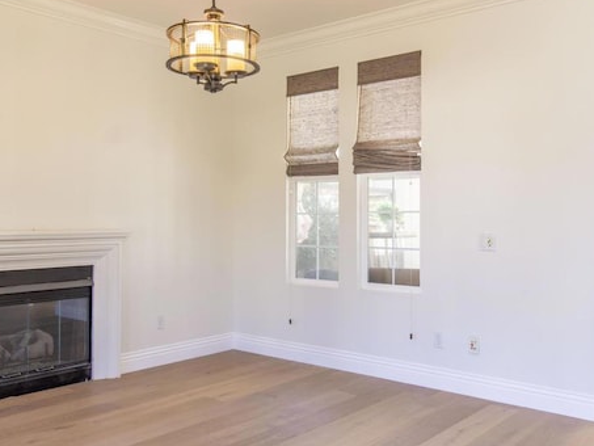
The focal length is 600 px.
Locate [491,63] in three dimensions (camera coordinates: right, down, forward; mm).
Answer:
(1369, -1123, 4160)

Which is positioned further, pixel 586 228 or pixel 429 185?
pixel 429 185

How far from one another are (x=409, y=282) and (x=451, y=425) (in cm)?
126

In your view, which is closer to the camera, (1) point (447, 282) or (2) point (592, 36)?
(2) point (592, 36)

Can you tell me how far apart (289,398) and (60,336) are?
1.81 m

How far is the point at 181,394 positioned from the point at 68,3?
119 inches

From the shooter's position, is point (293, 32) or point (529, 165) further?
point (293, 32)

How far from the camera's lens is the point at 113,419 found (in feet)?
12.6

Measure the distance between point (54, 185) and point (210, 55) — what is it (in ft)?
7.98

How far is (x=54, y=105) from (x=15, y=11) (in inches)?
27.5

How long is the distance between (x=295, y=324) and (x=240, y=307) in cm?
69

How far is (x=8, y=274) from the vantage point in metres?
4.29

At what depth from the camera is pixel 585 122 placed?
3736 millimetres

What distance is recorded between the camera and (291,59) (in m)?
5.37

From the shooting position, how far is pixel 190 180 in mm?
5459

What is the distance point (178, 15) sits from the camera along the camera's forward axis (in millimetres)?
4762

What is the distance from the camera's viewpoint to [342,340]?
5035 millimetres

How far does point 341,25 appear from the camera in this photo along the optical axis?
491cm

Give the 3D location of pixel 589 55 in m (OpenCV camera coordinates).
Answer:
(1.85, -1.06, 3.72)

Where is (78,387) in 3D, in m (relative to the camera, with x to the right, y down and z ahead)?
(-1.62, 1.22, 4.55)

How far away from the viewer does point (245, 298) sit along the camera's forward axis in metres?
5.76

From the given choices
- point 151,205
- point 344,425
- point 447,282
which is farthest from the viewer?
point 151,205

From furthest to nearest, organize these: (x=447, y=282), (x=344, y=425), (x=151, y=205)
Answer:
(x=151, y=205), (x=447, y=282), (x=344, y=425)
